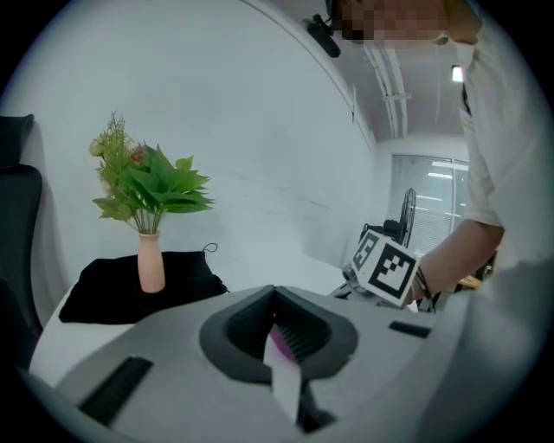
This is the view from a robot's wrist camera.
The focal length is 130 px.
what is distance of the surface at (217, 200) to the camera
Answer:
About 40.0cm
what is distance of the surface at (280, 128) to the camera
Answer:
About 50.2cm
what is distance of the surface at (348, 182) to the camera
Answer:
About 108.5cm
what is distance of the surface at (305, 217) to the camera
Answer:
About 72.8cm
